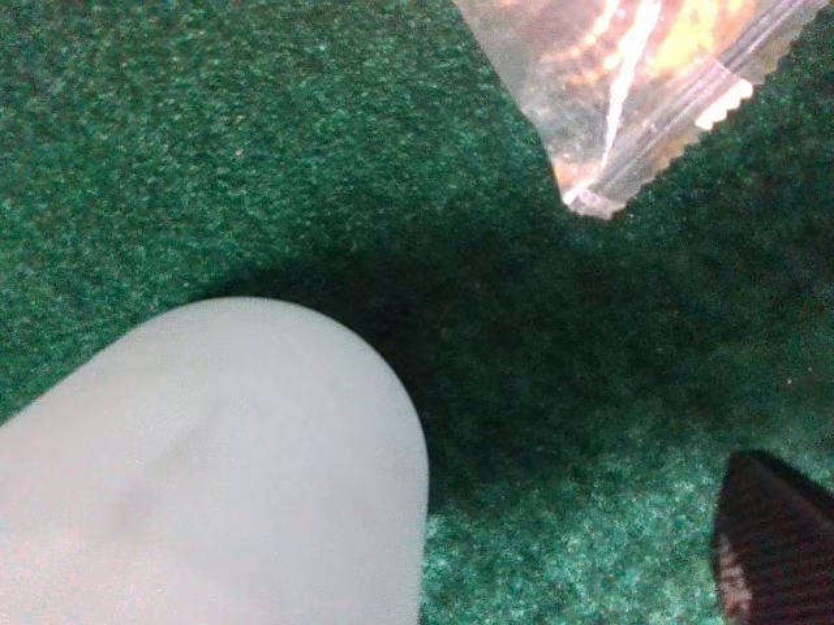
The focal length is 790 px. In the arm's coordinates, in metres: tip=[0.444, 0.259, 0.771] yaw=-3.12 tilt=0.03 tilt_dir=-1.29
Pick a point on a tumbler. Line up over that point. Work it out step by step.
Tumbler: at (210, 475)
Spot straight below the gripper: (441, 388)
Offset right in the image ~ -0.027 m
Offset up in the image ~ 0.024 m (as if seen from straight overhead; perspective puts the point's pixel below the landing spot)
Image right, in the arm's axes = (cos(yaw), sin(yaw)) = (cos(-3.12), sin(-3.12)) = (-1.000, -0.022)
Image up, in the arm's axes = (-sin(yaw), cos(yaw)) = (0.022, -1.000)
Move = offset right * image right + offset up * image up = -0.027 * (-1.000, -0.022) + 0.024 * (0.022, -1.000) = (0.028, -0.023) m
New position = tip + move = (0.444, 0.259) + (0.028, -0.023) = (0.472, 0.236) m
Length of the move = sqrt(0.028**2 + (-0.023)**2) = 0.036 m
Lined up before moving (within 0.02 m)? 0.036 >= 0.02, so no
